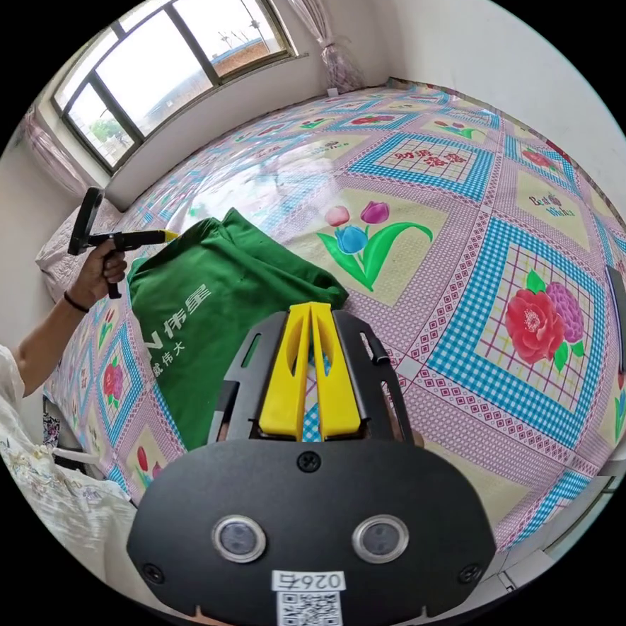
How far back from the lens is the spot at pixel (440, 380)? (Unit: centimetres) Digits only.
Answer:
17.2
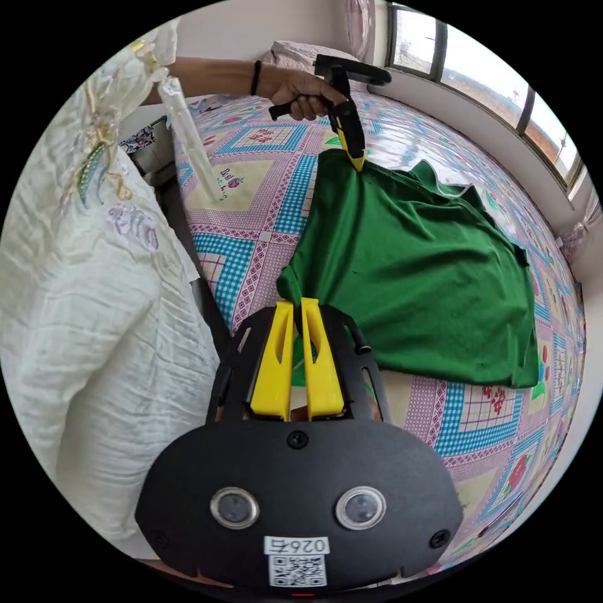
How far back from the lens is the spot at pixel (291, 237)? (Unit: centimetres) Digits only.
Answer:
26.8
